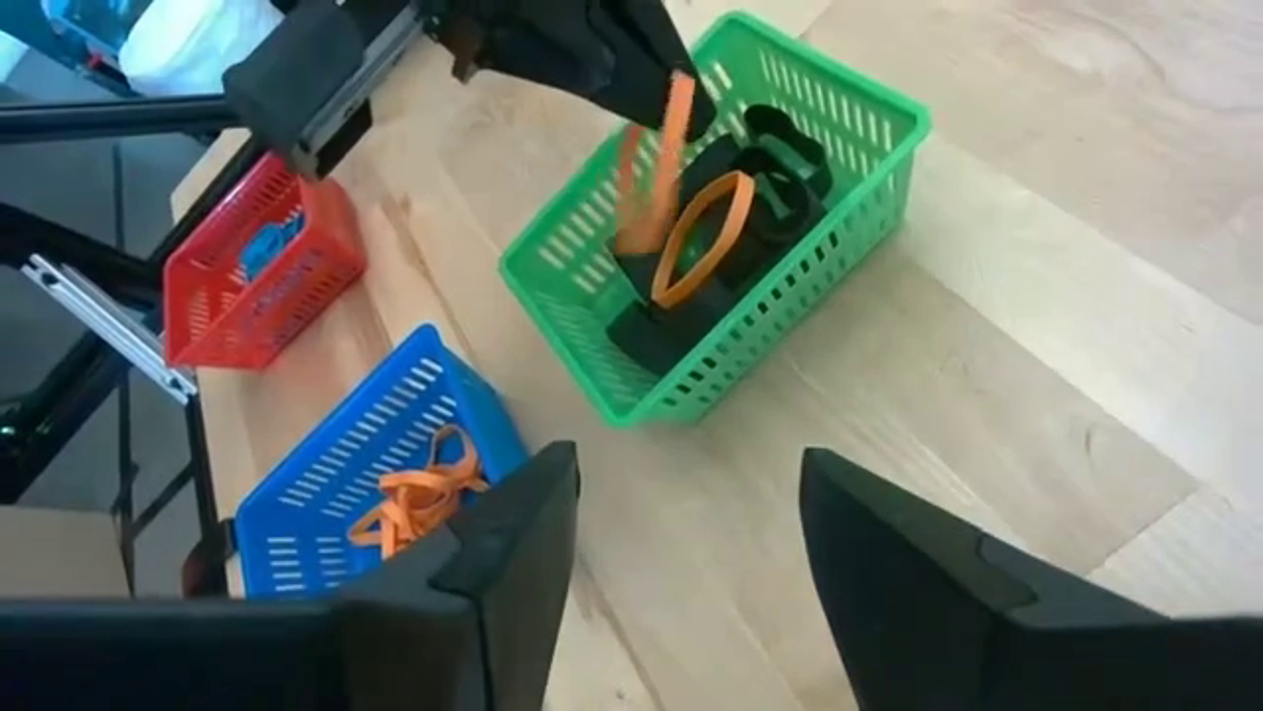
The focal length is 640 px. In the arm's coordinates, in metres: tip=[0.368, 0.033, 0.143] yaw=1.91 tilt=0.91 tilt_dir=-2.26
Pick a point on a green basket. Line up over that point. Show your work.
Green basket: pixel (594, 356)
Going straight down, the gripper lands at: (896, 547)
Error right in the image: about -0.099 m
Error up in the image: about 0.077 m
Image right, in the arm's axes = (cos(yaw), sin(yaw)) = (cos(1.91), sin(1.91)) = (-0.333, 0.943)
Image up, in the arm's axes = (-sin(yaw), cos(yaw)) = (-0.943, -0.333)
Move = error right * image right + error up * image up = -0.099 * (-0.333, 0.943) + 0.077 * (-0.943, -0.333) = (-0.040, -0.119) m
New position = tip + move = (0.368, 0.033) + (-0.040, -0.119) = (0.328, -0.086) m
Distance to move = sqrt((-0.040)^2 + (-0.119)^2) = 0.126 m
Already lined up (within 0.02 m)? 0.126 >= 0.02, so no
